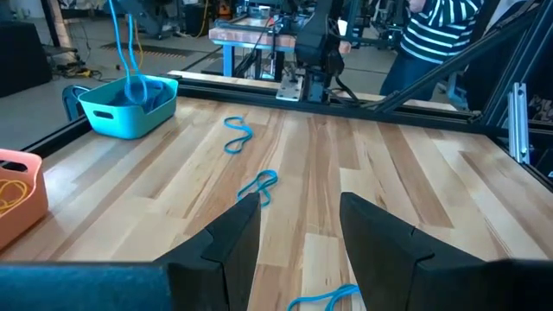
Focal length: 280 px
**If one sentence says the teal basket at (117,121) is not left of centre and another says the teal basket at (117,121) is not right of centre, which sentence is wrong, the first or the second?**
The first

**Would the teal basket at (117,121) be cut away before the middle if you cropped the photo bit by bit from its right side?**
No

